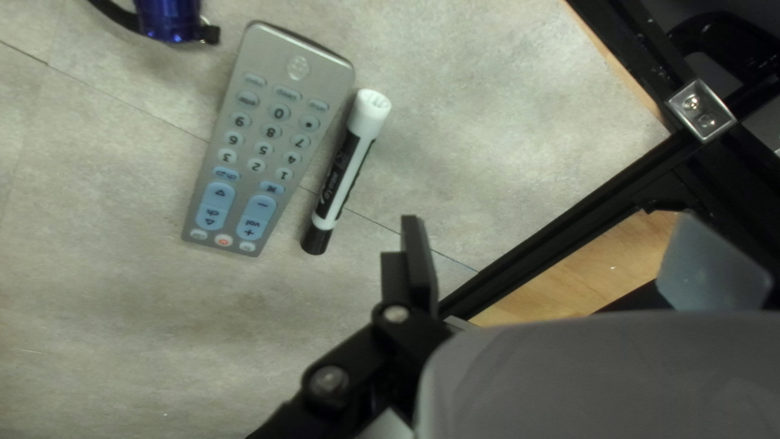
The width across the long grey remote at column 291, row 79 works out to 4.7 cm.
The distance separating the marker at column 372, row 105 and the long grey remote at column 291, row 79 is roughly 4.4 cm.
